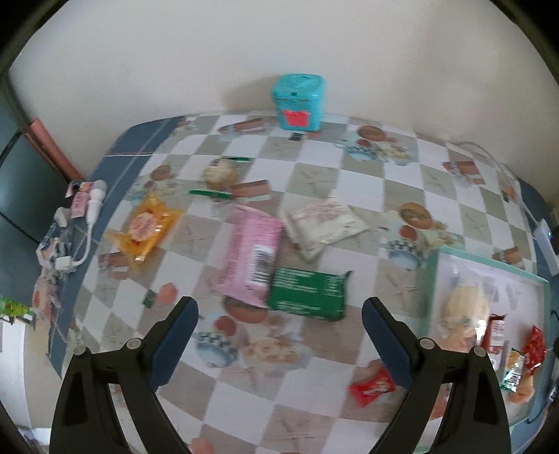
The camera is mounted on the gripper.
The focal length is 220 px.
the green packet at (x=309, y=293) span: 3 inches
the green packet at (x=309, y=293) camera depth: 8 inches
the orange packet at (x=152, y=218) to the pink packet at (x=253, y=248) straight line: 6 inches
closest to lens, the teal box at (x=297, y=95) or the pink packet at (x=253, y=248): the pink packet
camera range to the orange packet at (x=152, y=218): 10 inches
